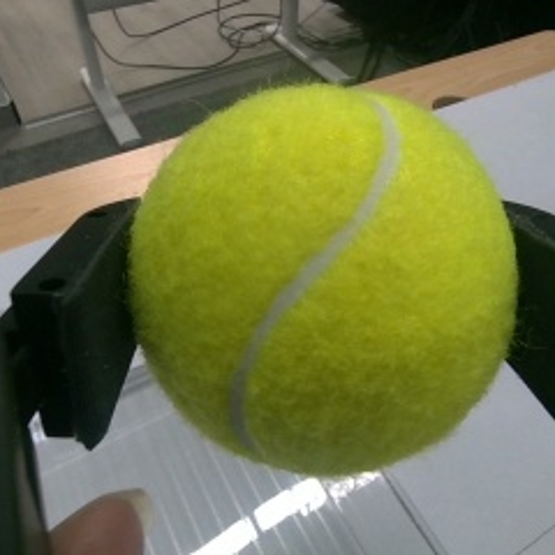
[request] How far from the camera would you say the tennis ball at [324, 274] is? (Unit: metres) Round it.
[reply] approx. 0.07 metres
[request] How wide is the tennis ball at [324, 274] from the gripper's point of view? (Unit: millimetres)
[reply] approx. 68 millimetres
